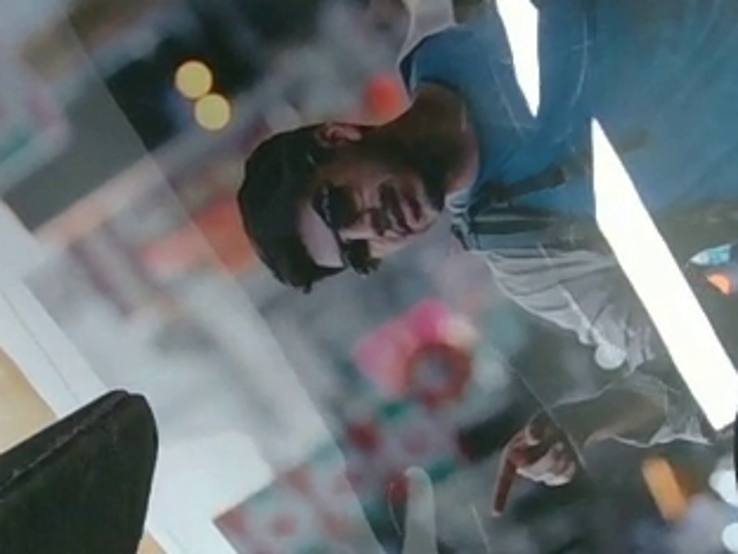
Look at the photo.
**Which is farther out, the point at (133, 448) or the point at (169, 413)?**
the point at (169, 413)

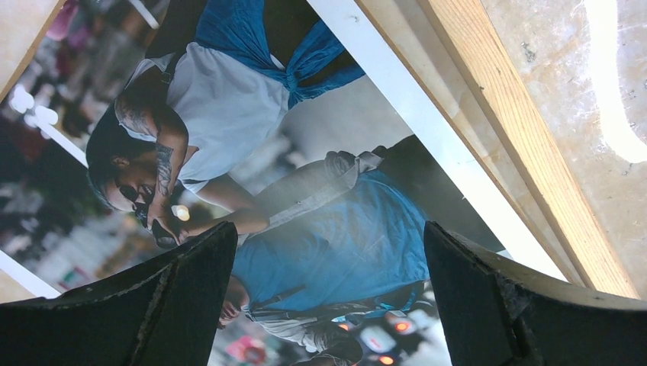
**Which is farther out, the point at (192, 293) or the point at (431, 319)?**
the point at (431, 319)

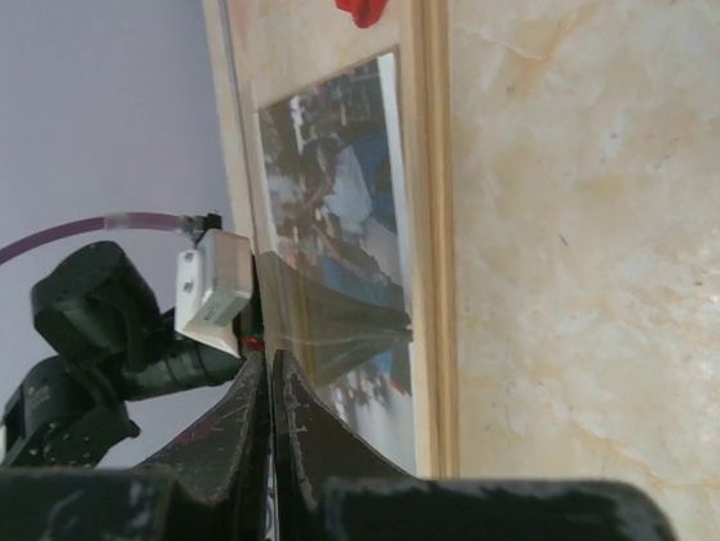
**Which is farther out, the point at (573, 136) or the point at (215, 364)?**
the point at (215, 364)

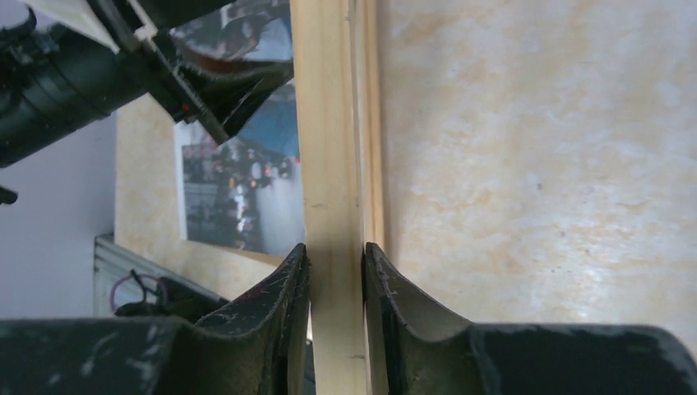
**Which is farther out, the point at (456, 138) or the point at (70, 162)?**
the point at (70, 162)

